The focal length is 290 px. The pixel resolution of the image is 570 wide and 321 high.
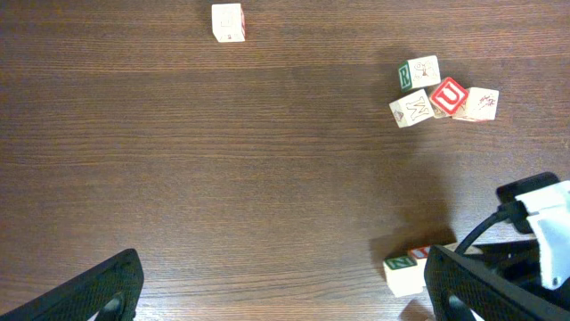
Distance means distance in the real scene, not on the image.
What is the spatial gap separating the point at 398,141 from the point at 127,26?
1.122ft

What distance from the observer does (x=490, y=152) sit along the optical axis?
33.6 centimetres

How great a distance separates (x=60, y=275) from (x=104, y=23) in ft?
0.995

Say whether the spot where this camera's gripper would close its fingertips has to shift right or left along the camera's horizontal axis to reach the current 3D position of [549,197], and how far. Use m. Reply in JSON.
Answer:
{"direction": "right", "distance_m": 0.196}

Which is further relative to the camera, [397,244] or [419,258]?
[397,244]

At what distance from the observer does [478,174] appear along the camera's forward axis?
33.7 cm

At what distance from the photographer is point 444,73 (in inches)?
13.10

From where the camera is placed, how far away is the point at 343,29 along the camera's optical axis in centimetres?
33.2

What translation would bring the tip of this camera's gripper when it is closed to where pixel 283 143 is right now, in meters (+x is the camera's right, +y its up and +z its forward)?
(-0.001, 0.055, 0.242)

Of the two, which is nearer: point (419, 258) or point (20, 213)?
point (419, 258)

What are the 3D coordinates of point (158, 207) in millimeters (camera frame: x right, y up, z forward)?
(-150, -54, 341)

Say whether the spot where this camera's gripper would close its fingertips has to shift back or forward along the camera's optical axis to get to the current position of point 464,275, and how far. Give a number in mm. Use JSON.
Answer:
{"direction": "back", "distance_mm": 19}

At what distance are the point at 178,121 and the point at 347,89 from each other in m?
0.200

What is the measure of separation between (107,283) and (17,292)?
404 mm

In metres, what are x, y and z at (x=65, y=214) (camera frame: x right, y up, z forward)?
(-0.263, -0.063, 0.341)

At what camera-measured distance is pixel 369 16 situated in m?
0.331

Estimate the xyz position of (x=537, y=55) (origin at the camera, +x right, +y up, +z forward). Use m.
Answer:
(0.292, 0.122, 0.332)

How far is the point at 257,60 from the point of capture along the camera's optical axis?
0.334 metres

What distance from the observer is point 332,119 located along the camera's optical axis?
0.336 meters

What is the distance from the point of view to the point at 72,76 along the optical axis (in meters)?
0.335

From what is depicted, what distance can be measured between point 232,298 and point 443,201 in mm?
275

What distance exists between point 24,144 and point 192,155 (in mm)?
201

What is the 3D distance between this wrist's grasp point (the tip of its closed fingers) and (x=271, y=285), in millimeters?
274

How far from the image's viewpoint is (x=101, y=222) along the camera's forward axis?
0.342 meters
